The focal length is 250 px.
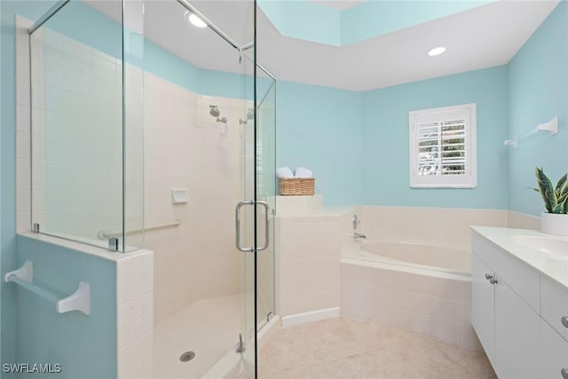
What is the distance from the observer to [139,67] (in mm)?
1002

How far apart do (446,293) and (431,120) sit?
192 cm

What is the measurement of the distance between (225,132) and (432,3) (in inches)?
67.9

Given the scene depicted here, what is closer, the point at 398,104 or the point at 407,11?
the point at 407,11

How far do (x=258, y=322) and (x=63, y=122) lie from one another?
66.4 inches

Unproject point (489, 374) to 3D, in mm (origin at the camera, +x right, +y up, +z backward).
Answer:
(1178, -1058, -1441)

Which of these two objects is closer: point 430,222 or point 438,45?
point 438,45

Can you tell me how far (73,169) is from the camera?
137 cm

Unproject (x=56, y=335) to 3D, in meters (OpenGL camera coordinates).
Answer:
(-0.99, -0.63, -1.09)

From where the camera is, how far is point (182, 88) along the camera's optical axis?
6.34ft

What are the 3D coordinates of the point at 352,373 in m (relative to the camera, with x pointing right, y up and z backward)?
(0.40, -1.07, -1.46)

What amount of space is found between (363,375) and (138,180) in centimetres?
157

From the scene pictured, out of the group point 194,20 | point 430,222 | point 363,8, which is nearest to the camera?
point 194,20

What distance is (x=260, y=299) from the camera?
5.57 ft

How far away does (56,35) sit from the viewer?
4.40ft

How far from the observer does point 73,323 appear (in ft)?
3.28

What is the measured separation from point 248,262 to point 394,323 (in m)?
1.28

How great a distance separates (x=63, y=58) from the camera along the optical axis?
136 centimetres

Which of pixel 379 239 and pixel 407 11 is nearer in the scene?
pixel 407 11

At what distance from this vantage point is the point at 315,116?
9.99ft

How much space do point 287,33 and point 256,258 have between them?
174cm

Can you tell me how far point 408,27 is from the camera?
6.10 ft

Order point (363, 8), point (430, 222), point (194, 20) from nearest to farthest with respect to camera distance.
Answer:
point (194, 20) < point (363, 8) < point (430, 222)
